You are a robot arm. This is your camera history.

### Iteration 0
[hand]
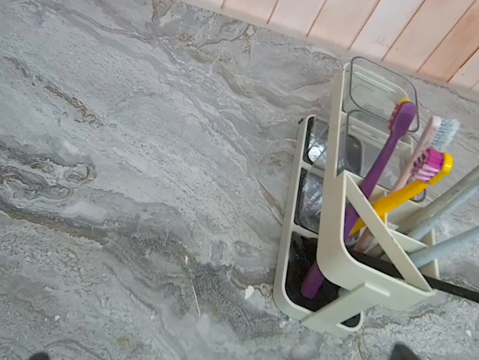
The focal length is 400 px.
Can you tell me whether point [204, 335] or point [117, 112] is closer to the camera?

point [204, 335]


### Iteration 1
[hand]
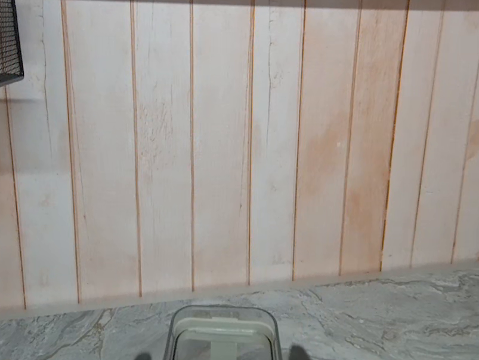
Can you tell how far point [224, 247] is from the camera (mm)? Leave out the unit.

531

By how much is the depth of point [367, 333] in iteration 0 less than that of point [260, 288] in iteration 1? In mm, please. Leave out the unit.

145

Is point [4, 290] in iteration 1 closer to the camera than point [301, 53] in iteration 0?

yes


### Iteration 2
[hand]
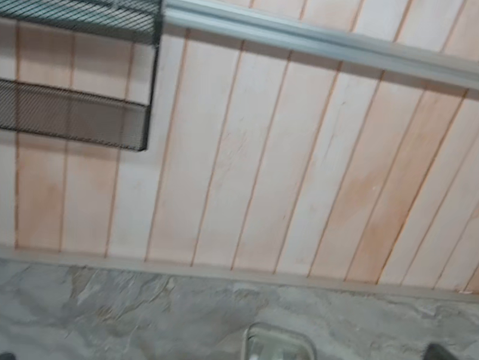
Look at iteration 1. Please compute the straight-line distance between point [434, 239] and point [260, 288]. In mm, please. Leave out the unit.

266

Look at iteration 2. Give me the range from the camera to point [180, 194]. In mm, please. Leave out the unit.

612

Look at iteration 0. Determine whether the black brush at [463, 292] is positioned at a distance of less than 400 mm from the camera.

yes

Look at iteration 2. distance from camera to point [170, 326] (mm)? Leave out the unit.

557

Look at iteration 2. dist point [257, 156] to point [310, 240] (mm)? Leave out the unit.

179

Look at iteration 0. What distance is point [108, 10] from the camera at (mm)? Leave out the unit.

479

